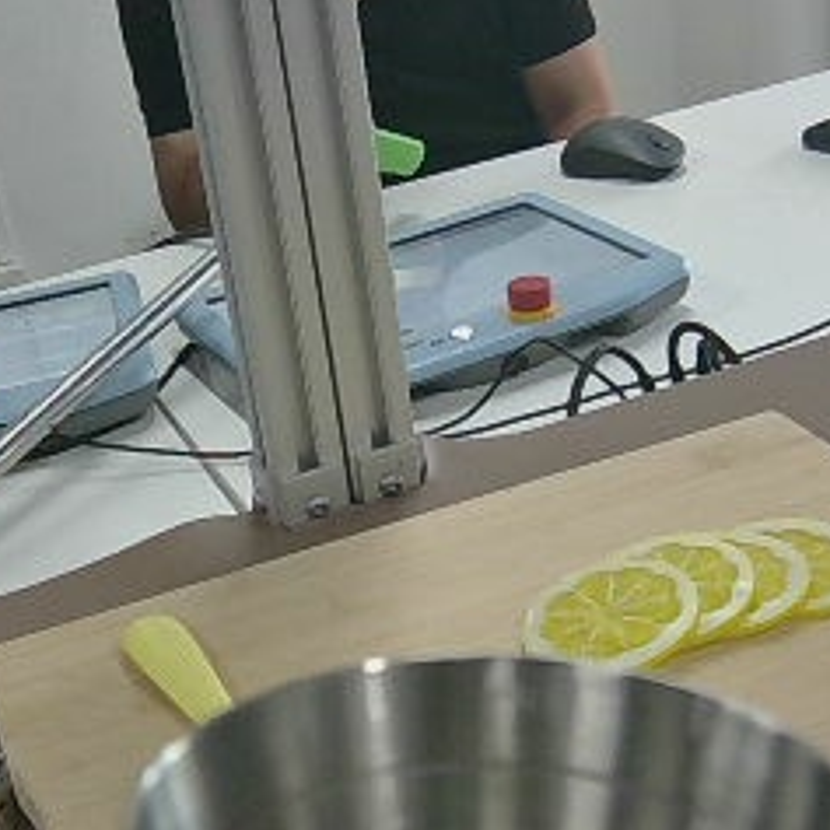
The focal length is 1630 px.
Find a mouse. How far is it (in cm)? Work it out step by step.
Location: (618, 145)
Edge pixels: (565, 148), (681, 148)
Span in the image = 681 - 565 = 116 px
Actual span ~ 9.4 cm
Distance from the camera = focal length * actual span / span in the image = 1630 * 9.4 / 116 = 132.1 cm
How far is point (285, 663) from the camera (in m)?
0.54
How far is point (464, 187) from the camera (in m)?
1.38
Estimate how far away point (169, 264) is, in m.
1.29
